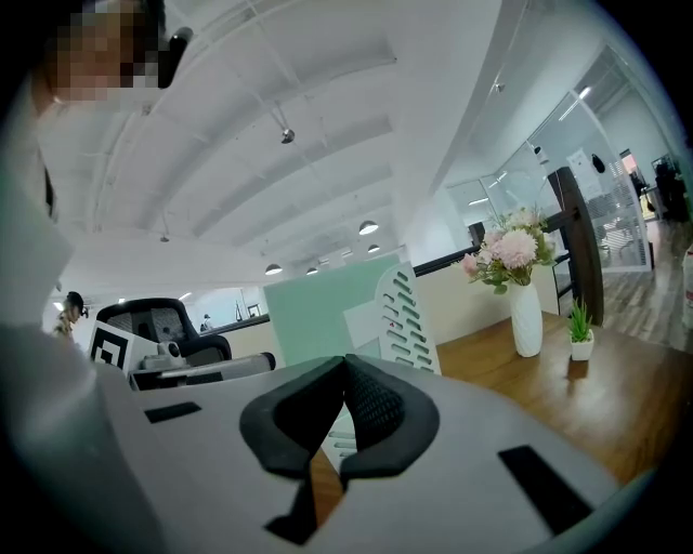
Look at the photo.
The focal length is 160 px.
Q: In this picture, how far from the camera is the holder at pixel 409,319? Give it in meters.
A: 0.268 meters.
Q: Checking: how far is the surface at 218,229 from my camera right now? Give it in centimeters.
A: 365.7 centimeters.
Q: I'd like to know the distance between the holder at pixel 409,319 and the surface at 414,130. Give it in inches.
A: 111.6 inches.
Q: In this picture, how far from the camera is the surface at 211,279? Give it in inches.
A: 165.9 inches.
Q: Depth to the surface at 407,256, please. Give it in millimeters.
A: 6106 millimeters.
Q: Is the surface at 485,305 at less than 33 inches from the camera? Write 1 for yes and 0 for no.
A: 1
